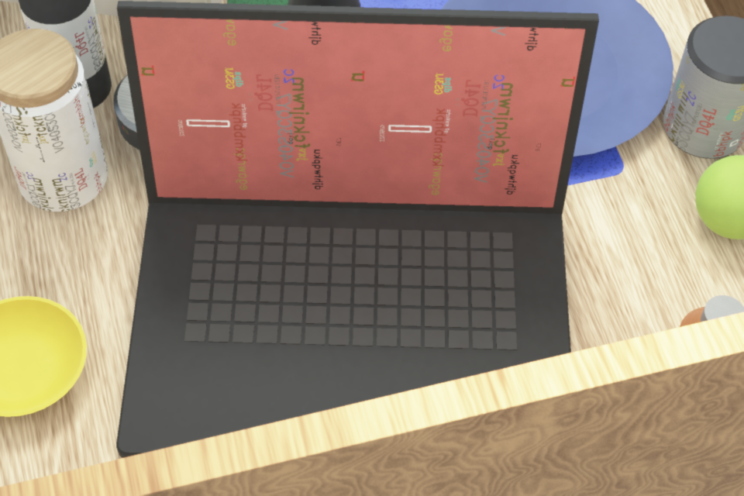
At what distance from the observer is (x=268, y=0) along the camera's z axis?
1241 mm

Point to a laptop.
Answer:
(342,204)

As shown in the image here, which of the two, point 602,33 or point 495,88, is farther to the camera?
point 602,33

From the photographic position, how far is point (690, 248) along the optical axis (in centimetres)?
115.0

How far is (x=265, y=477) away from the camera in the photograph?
629mm

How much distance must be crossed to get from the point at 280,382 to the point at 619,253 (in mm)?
308

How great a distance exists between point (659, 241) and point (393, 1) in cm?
35.0

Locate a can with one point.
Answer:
(709,91)

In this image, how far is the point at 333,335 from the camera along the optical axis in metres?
1.084

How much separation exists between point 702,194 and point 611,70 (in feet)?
0.584

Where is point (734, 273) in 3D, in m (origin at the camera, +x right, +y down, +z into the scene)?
(0.302, 0.021, 1.137)

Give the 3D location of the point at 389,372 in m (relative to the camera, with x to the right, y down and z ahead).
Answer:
(0.014, 0.097, 1.068)

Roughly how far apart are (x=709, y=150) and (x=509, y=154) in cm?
20.4

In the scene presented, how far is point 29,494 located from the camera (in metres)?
0.610

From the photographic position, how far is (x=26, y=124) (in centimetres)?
105.4

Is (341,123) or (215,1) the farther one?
(215,1)

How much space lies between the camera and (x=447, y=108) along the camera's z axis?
105.9 cm

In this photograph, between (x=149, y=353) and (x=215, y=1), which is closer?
(x=149, y=353)

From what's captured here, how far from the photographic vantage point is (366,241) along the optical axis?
1133mm
